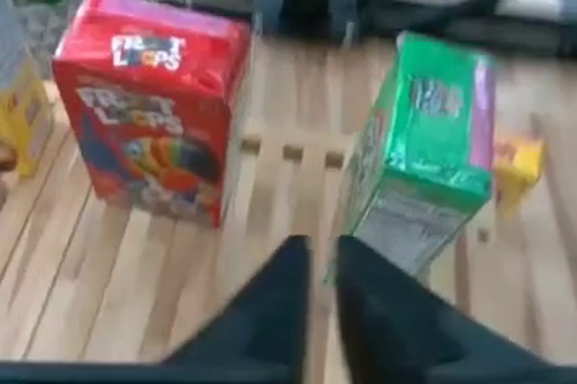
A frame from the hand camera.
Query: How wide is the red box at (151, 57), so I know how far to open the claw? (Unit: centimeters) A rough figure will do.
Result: It's about 8 cm across.
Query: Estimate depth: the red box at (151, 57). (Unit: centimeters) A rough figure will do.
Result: It's 21 cm away.
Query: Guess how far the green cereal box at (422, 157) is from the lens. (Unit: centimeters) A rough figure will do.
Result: Approximately 19 cm.
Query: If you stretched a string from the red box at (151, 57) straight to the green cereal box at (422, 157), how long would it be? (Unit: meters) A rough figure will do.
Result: Looks like 0.11 m.
